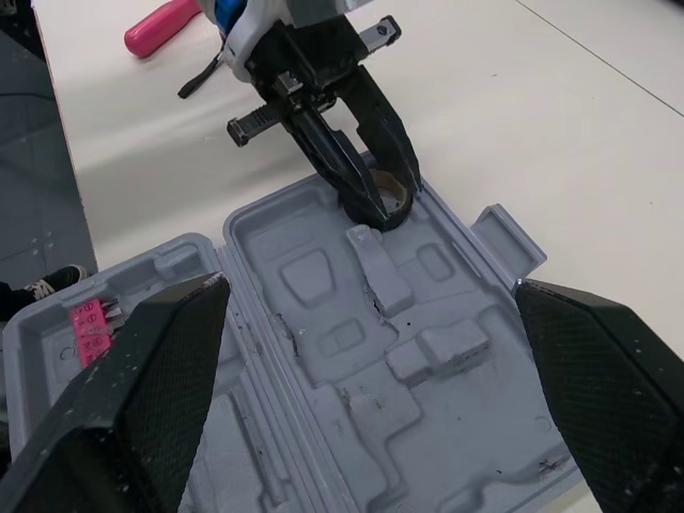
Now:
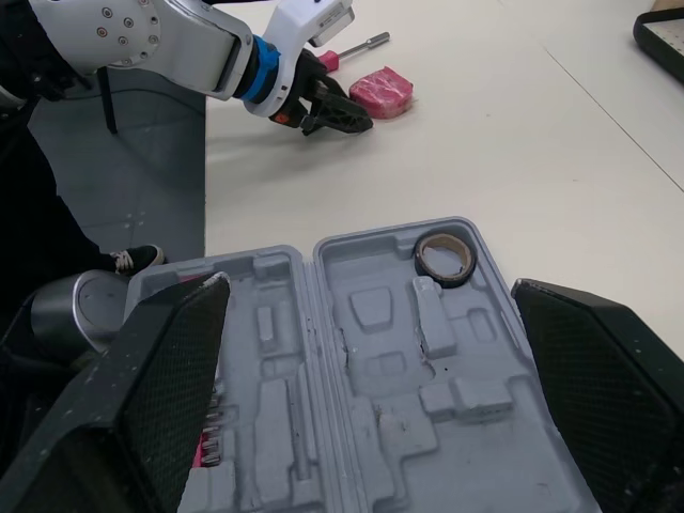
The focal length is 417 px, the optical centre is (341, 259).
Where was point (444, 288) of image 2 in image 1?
[383, 232]
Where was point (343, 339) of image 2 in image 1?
[284, 325]
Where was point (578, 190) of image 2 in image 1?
[500, 85]
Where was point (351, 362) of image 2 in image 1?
[300, 348]
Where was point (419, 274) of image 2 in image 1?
[352, 223]
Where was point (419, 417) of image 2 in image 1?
[393, 387]
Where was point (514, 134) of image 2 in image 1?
[417, 39]
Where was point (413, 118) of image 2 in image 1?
hidden
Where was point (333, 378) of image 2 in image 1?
[284, 374]
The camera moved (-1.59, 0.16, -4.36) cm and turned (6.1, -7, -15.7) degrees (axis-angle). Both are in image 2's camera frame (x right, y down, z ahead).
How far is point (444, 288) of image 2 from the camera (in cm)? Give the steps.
In image 1: (383, 232)
Lens distortion: small
With the camera's turn undone = (383, 232) rotated by (-6.1, 7, 15.7) degrees = (435, 296)
Parallax in x = 435 - 444 = -9 px, too small to triangulate
Depth ≈ 28.2 cm
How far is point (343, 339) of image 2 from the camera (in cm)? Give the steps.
In image 1: (284, 325)
Lens distortion: small
With the camera's turn undone = (284, 325) rotated by (-6.1, 7, 15.7) degrees = (312, 359)
Parallax in x = 312 - 343 = -31 px
Pixels from centre = 312 - 341 = -29 px
Depth = (focal length × move right - pixels from centre × move ahead) / parallax = (417 × (-1.59) - (-29) × (-4.36)) / (-31) = (-663.03 - 126.44) / (-31) = -789.47 / (-31) = 25.5 cm
